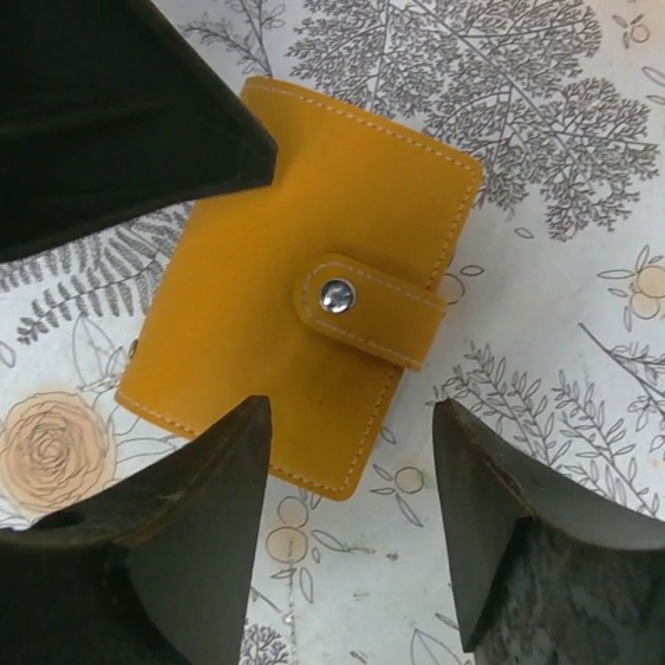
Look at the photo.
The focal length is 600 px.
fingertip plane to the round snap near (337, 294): 29 millimetres
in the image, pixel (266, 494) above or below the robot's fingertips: below
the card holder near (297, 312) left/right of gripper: left
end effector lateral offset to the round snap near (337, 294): left 3 millimetres
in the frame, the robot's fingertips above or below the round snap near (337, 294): below
